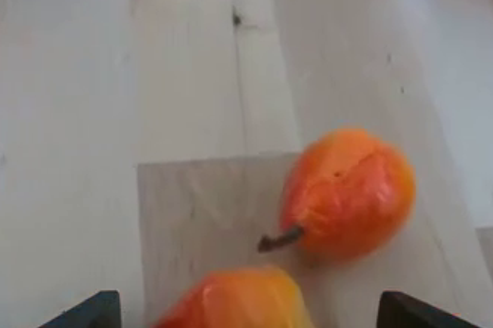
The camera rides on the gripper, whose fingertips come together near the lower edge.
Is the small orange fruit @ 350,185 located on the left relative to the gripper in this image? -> no
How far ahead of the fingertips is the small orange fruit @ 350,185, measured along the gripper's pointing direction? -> 0.7cm
